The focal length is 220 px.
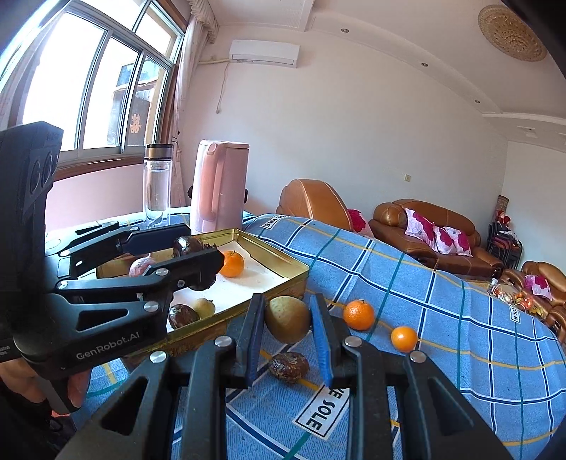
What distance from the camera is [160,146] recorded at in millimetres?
344

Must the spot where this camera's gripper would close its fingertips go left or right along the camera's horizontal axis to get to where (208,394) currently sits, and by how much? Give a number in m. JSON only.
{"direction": "left", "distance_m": 0.024}

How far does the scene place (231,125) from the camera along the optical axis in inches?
86.84

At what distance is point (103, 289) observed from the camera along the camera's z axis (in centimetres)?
7.6

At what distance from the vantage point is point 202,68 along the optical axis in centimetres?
184.5

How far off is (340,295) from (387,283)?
0.319 feet

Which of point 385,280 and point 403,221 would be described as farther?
point 403,221

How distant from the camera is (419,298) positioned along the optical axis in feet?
1.067

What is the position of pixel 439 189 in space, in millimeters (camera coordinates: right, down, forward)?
(2268, -796, 2545)

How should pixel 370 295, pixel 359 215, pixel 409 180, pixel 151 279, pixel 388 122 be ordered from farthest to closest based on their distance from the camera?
pixel 409 180
pixel 388 122
pixel 359 215
pixel 370 295
pixel 151 279

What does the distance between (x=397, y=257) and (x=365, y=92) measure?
8.658 ft

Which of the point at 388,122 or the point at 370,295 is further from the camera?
the point at 388,122

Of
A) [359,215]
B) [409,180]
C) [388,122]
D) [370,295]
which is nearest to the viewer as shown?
[370,295]

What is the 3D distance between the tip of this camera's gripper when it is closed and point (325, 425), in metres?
0.134

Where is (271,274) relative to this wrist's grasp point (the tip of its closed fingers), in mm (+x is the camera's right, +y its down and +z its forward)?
(-27, 17, 249)

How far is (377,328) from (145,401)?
309 mm

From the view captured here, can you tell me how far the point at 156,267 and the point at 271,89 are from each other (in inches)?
104.19

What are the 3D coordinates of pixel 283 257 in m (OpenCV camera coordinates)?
(-0.004, 0.023, 0.365)

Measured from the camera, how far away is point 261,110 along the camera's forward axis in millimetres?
2152

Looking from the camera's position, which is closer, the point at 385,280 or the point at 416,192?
the point at 385,280

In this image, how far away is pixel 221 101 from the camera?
2.065 metres

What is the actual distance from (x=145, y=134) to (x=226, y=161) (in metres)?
2.050

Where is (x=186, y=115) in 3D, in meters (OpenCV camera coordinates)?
(-1.201, -1.541, 2.094)

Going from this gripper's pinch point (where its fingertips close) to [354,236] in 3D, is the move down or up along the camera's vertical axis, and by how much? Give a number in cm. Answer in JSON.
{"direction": "up", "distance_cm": 5.3}

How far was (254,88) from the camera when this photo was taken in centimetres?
203.2

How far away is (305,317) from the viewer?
0.109 metres

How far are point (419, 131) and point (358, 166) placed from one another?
1.112 meters
